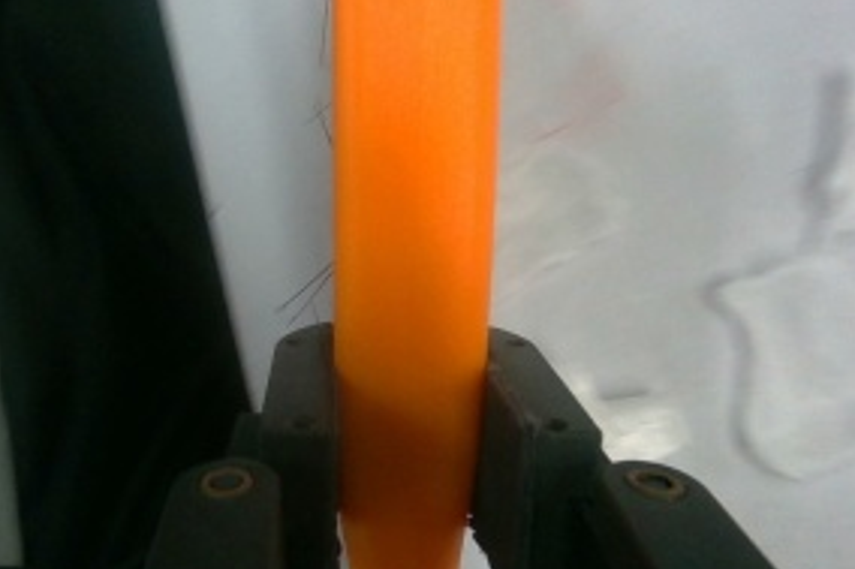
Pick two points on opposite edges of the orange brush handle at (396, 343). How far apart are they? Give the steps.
Real span ≈ 2.0 cm
Edges: (338, 343), (486, 343)
Span in pixels = 486 − 338 = 148 px
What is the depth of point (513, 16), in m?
0.174
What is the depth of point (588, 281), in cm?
17.0
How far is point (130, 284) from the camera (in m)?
0.199
